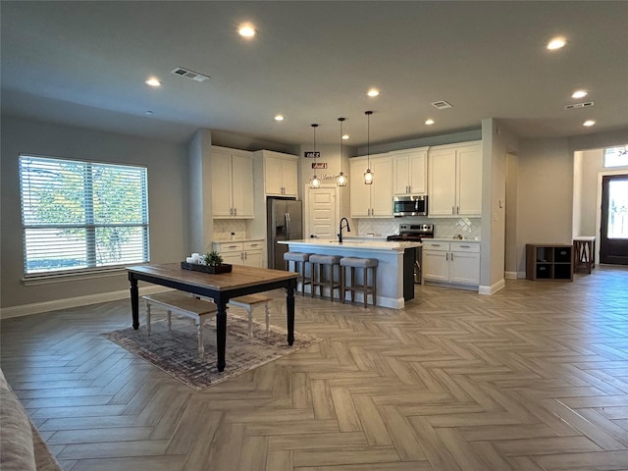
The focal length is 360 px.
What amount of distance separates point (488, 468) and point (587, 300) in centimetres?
479

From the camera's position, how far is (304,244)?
5.85 meters

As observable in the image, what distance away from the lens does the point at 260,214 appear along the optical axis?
7000 mm

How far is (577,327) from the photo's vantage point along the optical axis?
4121 mm

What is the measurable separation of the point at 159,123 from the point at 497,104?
5.02m

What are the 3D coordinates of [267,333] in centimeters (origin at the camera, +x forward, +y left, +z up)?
(396, 52, -109)

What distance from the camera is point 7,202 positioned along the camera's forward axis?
183 inches

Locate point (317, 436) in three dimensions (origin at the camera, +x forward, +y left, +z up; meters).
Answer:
(2.14, -0.02, -1.21)

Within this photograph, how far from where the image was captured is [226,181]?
659 centimetres

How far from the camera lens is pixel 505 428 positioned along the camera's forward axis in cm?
219

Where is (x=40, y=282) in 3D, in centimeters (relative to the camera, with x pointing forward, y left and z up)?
(495, 380, -65)

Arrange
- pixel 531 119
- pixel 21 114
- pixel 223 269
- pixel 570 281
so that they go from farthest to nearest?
1. pixel 570 281
2. pixel 531 119
3. pixel 21 114
4. pixel 223 269

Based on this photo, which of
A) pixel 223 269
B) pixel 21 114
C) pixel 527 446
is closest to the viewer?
pixel 527 446

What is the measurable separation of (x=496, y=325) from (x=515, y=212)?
4.03m

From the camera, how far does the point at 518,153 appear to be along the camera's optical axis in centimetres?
734

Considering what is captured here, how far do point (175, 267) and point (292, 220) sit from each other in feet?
11.3

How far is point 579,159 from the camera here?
9.12 metres

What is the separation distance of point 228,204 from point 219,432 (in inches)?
194

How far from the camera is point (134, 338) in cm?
388

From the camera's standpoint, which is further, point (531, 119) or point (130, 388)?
point (531, 119)

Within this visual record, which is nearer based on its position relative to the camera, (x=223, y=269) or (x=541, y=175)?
(x=223, y=269)

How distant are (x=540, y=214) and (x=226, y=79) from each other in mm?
6701

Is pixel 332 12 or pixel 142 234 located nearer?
pixel 332 12
